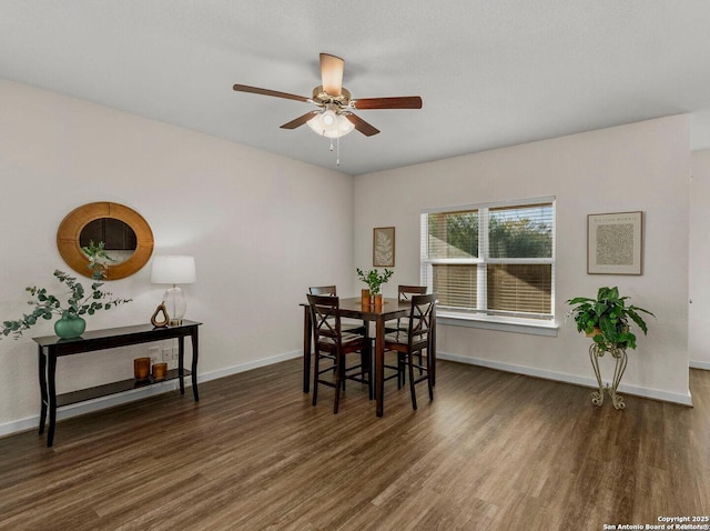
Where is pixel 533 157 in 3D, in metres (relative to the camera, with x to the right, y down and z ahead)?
(2.00, -1.22, 4.33)

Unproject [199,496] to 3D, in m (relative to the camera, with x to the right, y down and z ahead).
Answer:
(-0.87, 1.29, 2.15)

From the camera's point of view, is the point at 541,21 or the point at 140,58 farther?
the point at 140,58

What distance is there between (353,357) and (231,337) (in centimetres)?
176

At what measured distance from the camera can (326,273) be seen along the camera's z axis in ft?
18.4

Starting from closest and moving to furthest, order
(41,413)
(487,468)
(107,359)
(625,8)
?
(625,8) → (487,468) → (41,413) → (107,359)

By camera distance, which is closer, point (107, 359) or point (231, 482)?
point (231, 482)

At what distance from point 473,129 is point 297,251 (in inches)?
104

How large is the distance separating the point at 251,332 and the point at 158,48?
120 inches

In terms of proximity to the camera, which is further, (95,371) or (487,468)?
(95,371)

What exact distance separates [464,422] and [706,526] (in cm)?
147

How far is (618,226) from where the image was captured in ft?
12.4

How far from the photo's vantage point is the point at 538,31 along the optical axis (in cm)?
224

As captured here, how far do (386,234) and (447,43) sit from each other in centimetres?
338

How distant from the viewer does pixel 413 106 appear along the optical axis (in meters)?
2.46

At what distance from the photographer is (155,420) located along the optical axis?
3.15 m

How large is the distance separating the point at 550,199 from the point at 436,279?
1736mm

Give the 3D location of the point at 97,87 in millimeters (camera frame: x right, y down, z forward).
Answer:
(-2030, -1401, 3027)

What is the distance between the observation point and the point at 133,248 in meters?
3.55

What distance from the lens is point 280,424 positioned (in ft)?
10.1

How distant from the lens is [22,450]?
2.66 metres

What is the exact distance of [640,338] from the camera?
371 cm

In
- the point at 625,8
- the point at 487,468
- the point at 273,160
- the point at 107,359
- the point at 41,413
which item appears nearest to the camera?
the point at 625,8
